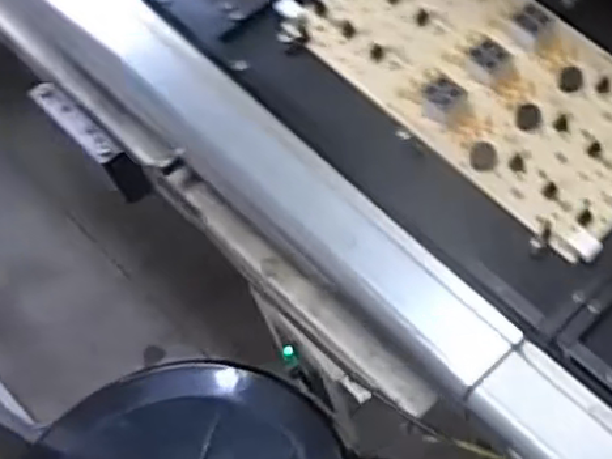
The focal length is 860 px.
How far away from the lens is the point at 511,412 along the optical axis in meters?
0.44

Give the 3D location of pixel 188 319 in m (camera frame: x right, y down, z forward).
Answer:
(-0.163, 0.138, 1.377)

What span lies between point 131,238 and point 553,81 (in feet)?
3.08

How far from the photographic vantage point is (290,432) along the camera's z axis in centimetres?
79.0

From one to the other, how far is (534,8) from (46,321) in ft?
3.77

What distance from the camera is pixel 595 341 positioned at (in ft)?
1.48

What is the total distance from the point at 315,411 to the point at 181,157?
27.5cm

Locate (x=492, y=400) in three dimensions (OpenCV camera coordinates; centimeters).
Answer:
(9.9, 9.1, 44.4)

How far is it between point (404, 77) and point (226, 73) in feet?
0.37

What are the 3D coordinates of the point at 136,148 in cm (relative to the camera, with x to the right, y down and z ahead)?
(-11.9, -6.0, 70.8)

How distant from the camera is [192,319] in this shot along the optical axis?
1375mm

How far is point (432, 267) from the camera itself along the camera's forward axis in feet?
1.61

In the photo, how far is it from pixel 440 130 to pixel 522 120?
0.05 meters

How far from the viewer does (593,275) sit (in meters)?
0.46

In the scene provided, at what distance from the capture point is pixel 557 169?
50.8 cm

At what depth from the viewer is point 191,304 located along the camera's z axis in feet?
4.50

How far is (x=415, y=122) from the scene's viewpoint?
545mm
